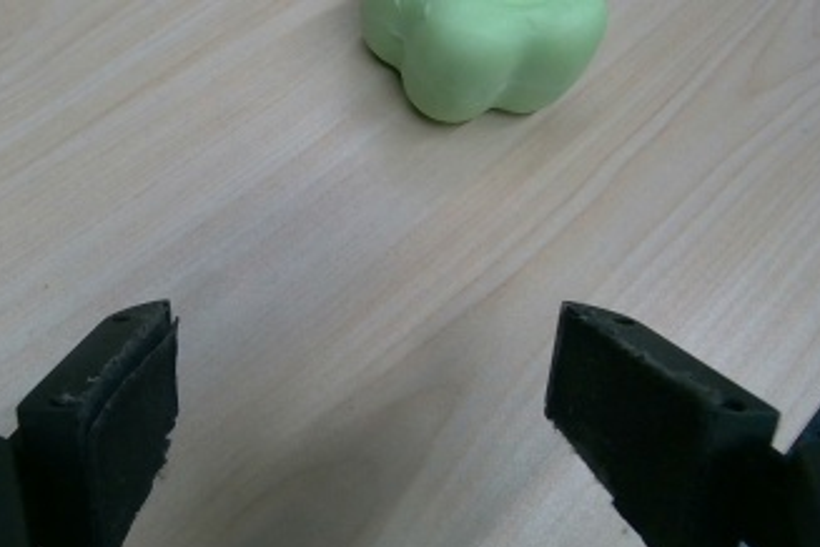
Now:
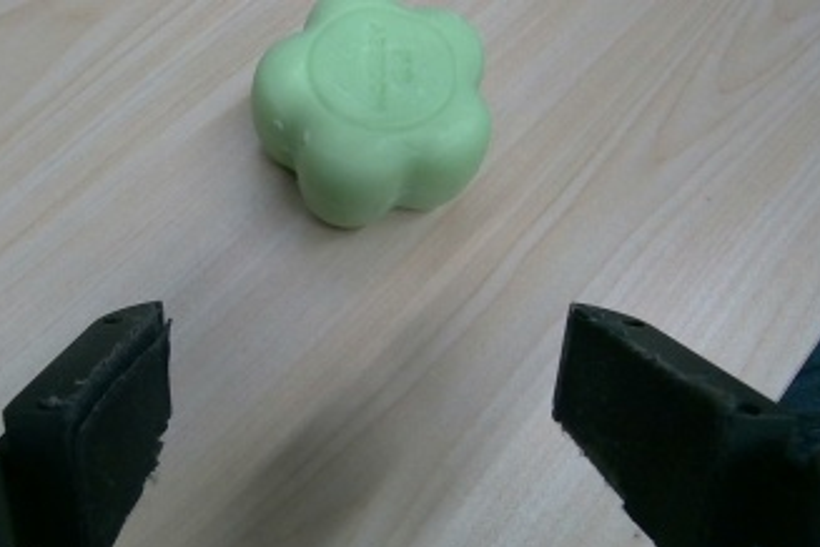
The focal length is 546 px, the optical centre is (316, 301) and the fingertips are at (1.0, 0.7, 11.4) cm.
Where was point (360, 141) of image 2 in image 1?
[484, 14]
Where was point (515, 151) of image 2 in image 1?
[614, 69]
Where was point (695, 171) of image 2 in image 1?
[792, 104]
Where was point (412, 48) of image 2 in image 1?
out of view
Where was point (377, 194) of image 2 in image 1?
[491, 75]
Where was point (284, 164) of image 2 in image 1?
[385, 60]
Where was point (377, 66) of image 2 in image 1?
out of view
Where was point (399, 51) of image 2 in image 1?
out of view
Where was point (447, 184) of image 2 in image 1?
[557, 76]
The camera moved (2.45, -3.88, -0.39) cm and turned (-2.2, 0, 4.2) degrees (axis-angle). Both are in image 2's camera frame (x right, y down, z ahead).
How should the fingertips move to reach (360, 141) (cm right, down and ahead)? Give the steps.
Same point in image 1: (484, 14)
Lens distortion: small
Corrected for the turn = (484, 14) rotated by (2.2, 0, -4.2) degrees = (465, -25)
Disparity in y = -25 - 141 = -166 px
Pixels from centre = -25 - 301 = -326 px
Depth = (focal length × move down - pixels from centre × move ahead) / disparity = (546 × (-3.88) - (-326) × (-0.39)) / (-166) = (-2118.48 - 127.14) / (-166) = -2245.62 / (-166) = 13.5 cm
Right of the camera = (x - centre x) × depth / focal length = (360 - 316) × 13.5 / 546 = 1.1 cm
Down from the camera = (y - centre y) × depth / focal length = (141 - 301) × 13.5 / 546 = -4.0 cm
From the fingertips = (right, down, depth) - fingertips = (1.1, -4.0, 13.5) - (1.0, 0.7, 11.4) = (0.1, -4.7, 2.1) cm
Between the fingers? no
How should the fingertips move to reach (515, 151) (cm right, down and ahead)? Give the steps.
Same point in image 1: (614, 69)
Lens distortion: small
Corrected for the turn = (614, 69) rotated by (2.2, 0, -4.2) degrees = (601, 22)
Disparity in y = 22 - 151 = -129 px
Pixels from centre = 22 - 301 = -279 px
Depth = (focal length × move down - pixels from centre × move ahead) / disparity = (546 × (-3.88) - (-279) × (-0.39)) / (-129) = (-2118.48 - 108.81) / (-129) = -2227.29 / (-129) = 17.3 cm
Right of the camera = (x - centre x) × depth / focal length = (515 - 316) × 17.3 / 546 = 6.3 cm
Down from the camera = (y - centre y) × depth / focal length = (151 - 301) × 17.3 / 546 = -4.8 cm
From the fingertips = (right, down, depth) - fingertips = (6.3, -4.8, 17.3) - (1.0, 0.7, 11.4) = (5.3, -5.5, 5.9) cm
Between the fingers? no
